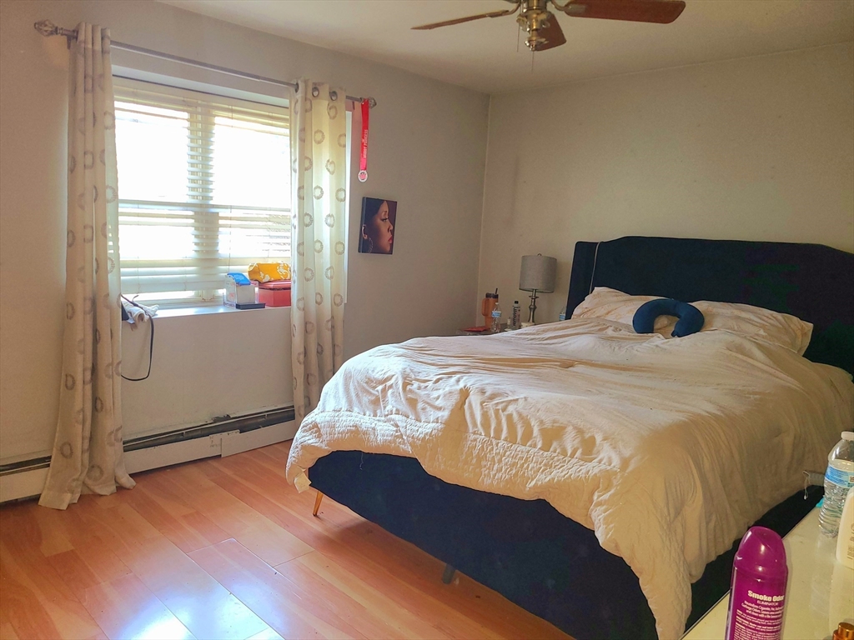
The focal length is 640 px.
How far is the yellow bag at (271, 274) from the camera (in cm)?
399.0
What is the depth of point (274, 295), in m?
3.950
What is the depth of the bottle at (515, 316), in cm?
459.8
